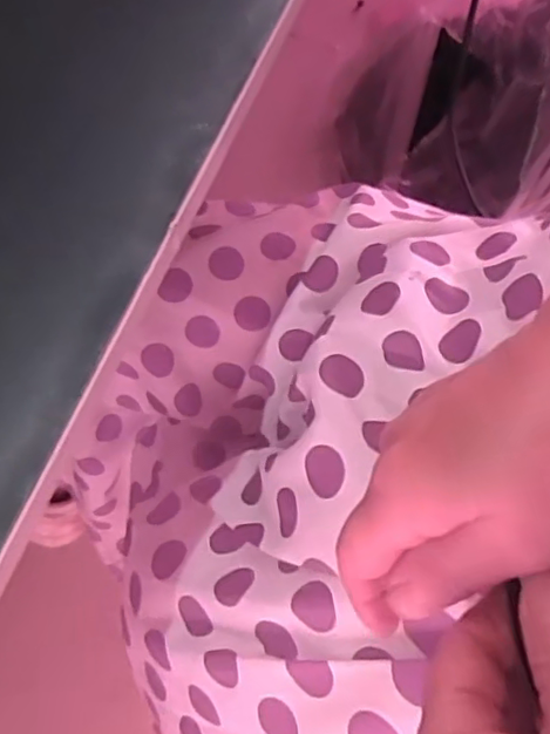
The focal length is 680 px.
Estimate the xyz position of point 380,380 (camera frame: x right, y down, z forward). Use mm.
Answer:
(46, 5, 303)

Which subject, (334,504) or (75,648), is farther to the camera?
(75,648)

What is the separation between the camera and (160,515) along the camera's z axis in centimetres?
38.3

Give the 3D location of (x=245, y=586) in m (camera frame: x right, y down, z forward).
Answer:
(-0.014, 0.099, 0.324)

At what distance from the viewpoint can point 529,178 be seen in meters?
0.870

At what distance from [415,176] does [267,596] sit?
0.708m

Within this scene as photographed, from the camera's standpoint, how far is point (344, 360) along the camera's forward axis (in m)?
0.312

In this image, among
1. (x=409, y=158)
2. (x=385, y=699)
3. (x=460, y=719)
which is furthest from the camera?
(x=409, y=158)

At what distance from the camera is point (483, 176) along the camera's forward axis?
0.901m

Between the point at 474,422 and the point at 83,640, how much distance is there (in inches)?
33.02

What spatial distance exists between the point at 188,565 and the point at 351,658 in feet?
0.321

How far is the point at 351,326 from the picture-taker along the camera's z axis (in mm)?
320

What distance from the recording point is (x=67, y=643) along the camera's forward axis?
2.974ft

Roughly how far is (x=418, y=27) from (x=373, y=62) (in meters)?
0.072

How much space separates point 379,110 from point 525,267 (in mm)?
692

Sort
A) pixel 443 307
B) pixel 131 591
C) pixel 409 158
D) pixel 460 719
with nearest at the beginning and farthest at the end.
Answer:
1. pixel 460 719
2. pixel 443 307
3. pixel 131 591
4. pixel 409 158

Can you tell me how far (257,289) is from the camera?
394 millimetres

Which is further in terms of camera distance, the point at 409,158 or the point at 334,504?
the point at 409,158

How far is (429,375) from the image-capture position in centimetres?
29.4

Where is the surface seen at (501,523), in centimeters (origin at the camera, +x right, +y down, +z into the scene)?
(5.9, 4.0, 19.1)

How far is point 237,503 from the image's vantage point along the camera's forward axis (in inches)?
14.14

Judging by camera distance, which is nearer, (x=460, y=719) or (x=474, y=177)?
(x=460, y=719)
